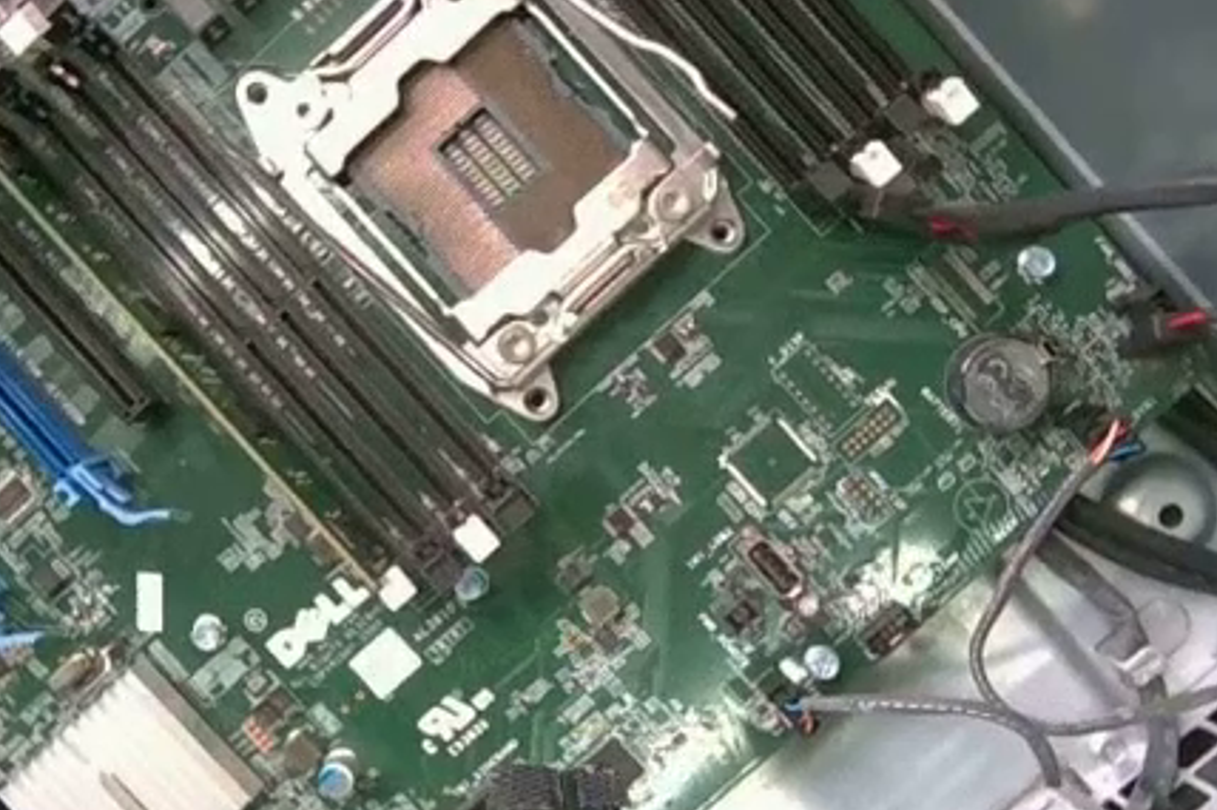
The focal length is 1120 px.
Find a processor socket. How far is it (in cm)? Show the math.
Location: (484, 143)
Edges: (373, 10), (630, 283)
Apparent span = sqrt((630 - 373)**2 + (283 - 10)**2) = 375 px
Real span ~ 8.3 cm
Distance from the camera = focal length * real span / apparent span = 1120 * 8.3 / 375 = 24.8 cm
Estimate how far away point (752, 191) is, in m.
0.250
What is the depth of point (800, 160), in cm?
24.4
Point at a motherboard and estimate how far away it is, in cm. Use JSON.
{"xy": [274, 336], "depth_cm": 25.5}
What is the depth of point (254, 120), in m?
0.252
